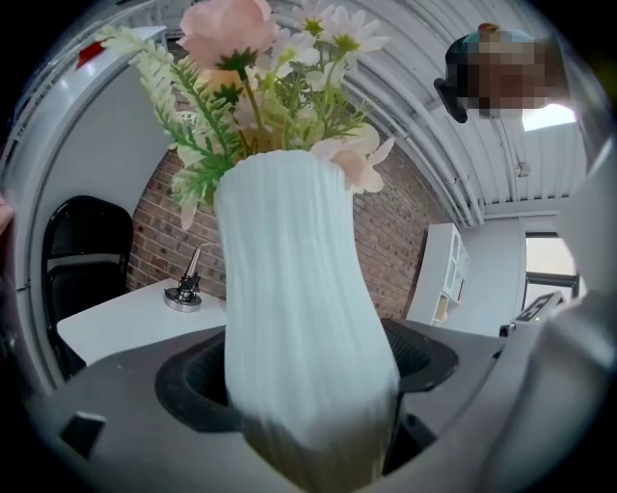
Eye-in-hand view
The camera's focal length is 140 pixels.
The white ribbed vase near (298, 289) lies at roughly 5.1 cm from the camera.
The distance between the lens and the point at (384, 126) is 106.6 cm.
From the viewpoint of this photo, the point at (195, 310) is 44.5 cm away.
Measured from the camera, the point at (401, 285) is 116.9 cm away.
